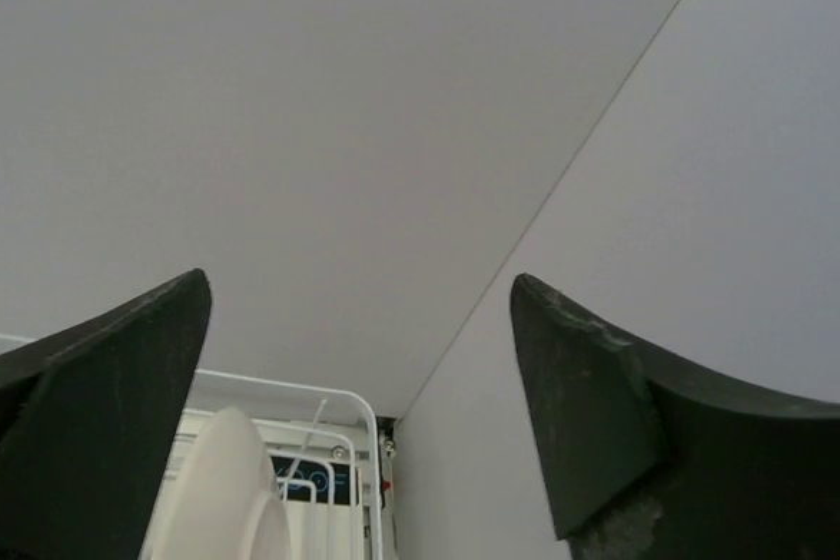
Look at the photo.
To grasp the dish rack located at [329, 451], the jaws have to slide left.
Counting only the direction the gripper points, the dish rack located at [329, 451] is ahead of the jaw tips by seven centimetres.
